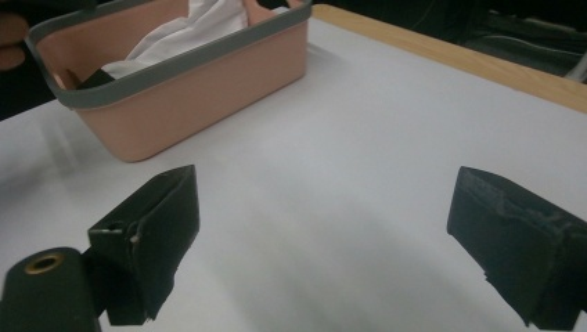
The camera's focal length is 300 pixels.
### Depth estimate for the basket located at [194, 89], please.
Depth: 11.1 in.

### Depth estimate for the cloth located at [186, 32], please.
Depth: 15.9 in.

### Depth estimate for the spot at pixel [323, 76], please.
Depth: 14.9 in.

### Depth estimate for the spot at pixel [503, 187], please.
Depth: 2.9 in.

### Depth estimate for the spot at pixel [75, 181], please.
Depth: 11.2 in.

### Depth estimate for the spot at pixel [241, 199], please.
Depth: 10.1 in.

